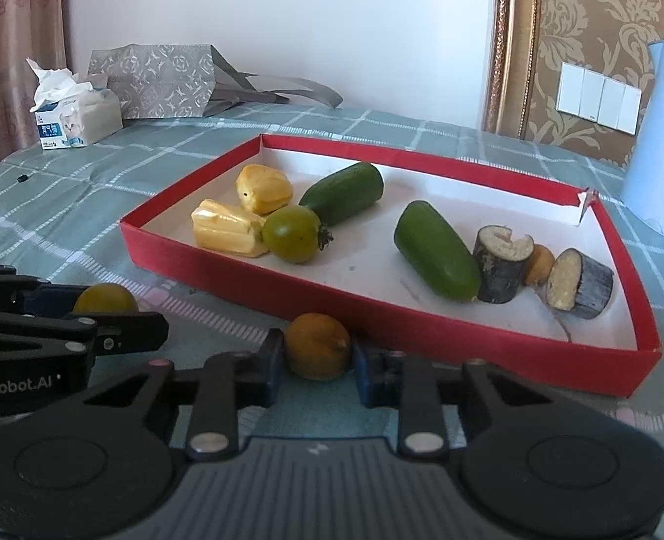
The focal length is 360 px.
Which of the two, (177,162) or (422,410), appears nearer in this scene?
(422,410)

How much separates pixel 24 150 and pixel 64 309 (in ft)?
1.871

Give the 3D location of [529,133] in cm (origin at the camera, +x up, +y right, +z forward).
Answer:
(23.9, 35.8, 55.8)

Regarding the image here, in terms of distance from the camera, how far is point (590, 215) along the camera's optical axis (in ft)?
0.821

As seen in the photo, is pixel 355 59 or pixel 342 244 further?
pixel 355 59

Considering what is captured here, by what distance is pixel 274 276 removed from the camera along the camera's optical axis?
0.548ft

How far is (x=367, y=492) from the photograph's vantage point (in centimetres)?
4.7

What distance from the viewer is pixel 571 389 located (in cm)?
14.9

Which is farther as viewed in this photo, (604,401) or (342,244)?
(342,244)

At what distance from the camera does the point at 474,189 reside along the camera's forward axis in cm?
29.3

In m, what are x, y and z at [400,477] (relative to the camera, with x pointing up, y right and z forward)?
(-0.033, 0.011, 0.050)

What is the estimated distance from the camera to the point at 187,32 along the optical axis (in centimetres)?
72.5

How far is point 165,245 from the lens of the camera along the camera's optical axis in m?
0.189

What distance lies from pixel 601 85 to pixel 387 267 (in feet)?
1.928

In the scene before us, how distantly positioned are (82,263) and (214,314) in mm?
117

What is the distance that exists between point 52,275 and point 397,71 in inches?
27.30

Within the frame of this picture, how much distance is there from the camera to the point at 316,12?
63.1 centimetres

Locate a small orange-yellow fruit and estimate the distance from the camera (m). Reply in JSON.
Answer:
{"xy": [317, 345], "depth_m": 0.132}
